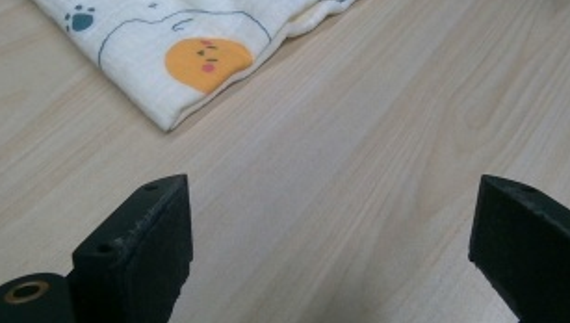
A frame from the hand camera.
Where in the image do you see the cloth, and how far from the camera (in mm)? (190, 15), 191 mm
